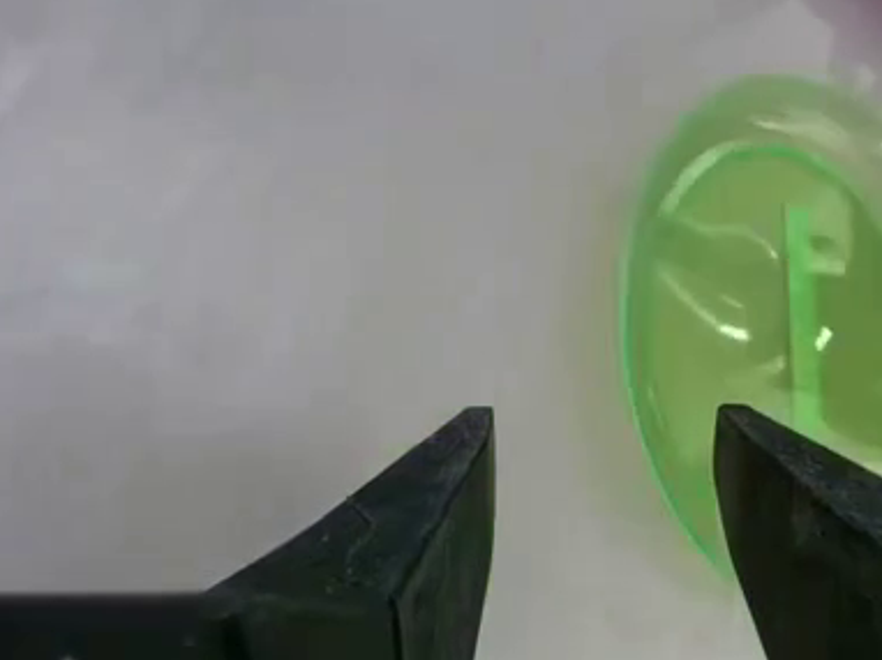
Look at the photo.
**Question:** The green plate at pixel (806, 317) sits on which side of the fingers, left or right?
**Answer:** For the green plate at pixel (806, 317), it's right.

**Question:** i need the depth for the green plate at pixel (806, 317)
Roughly is fine.
**Answer:** It's roughly 0.24 m from the lens.

